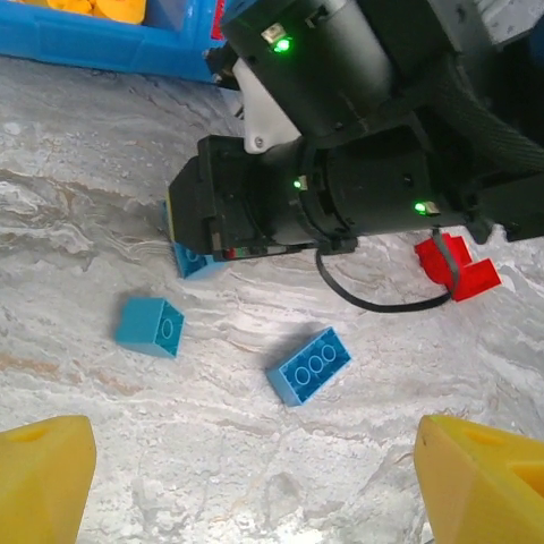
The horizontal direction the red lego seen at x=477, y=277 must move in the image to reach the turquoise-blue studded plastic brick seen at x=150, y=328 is left.
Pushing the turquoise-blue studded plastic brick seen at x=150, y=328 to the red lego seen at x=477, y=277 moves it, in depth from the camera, farther
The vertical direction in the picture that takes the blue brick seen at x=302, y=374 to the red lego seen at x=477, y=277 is up.
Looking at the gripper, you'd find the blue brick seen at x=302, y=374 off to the right in this shot.
